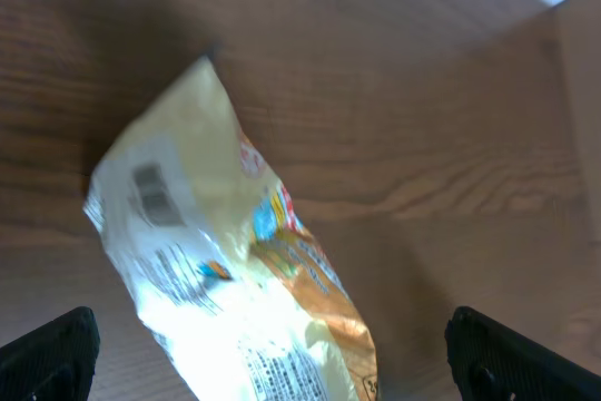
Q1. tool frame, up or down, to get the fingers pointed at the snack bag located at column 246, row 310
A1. down

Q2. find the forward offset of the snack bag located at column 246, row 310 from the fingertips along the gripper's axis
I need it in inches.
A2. 1.7 in

